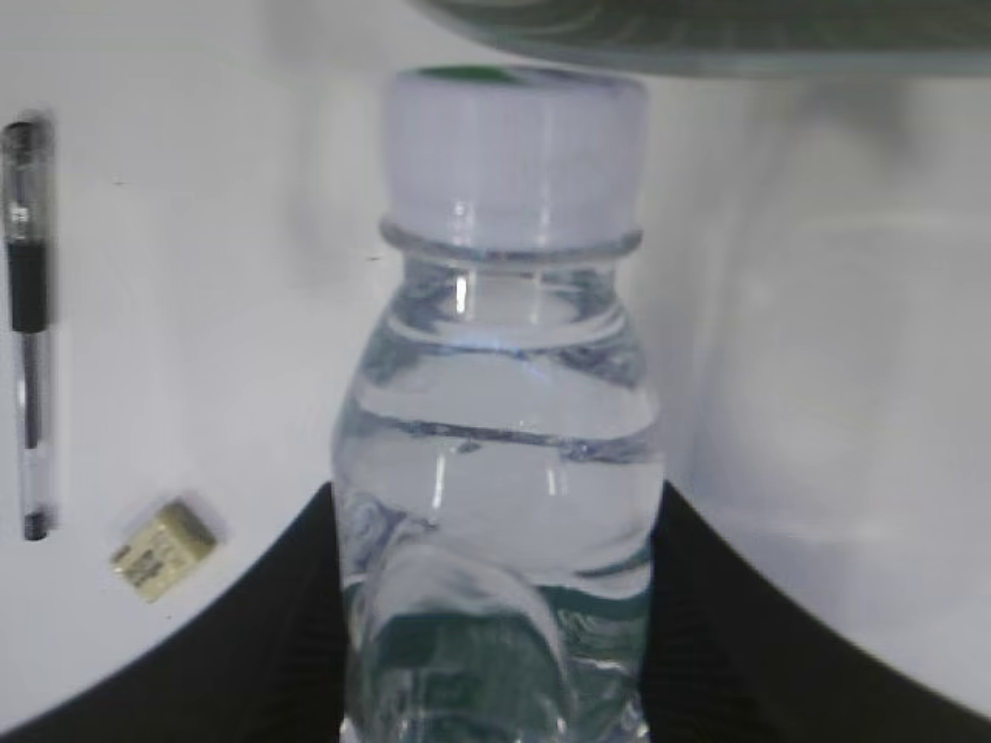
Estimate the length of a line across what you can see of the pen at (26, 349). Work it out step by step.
Physical span ≈ 14.8 cm
Endpoints: (25, 121), (28, 539)
Apparent span = √((28 - 25)² + (539 - 121)²) = 418 px
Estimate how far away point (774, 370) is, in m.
0.201
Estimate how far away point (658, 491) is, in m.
0.108
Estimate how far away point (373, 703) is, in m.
0.095
